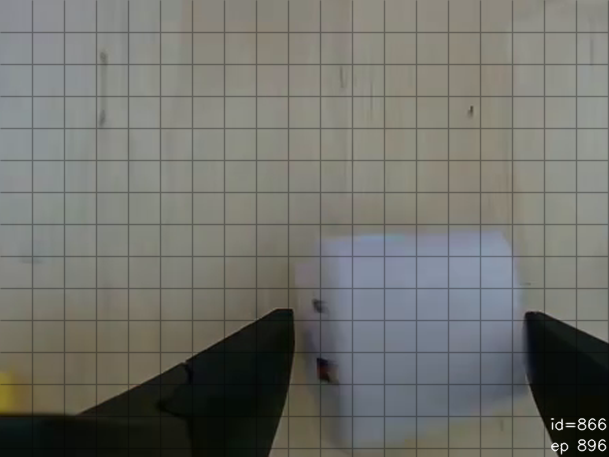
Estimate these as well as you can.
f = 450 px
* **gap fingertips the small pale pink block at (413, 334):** 1.5 cm
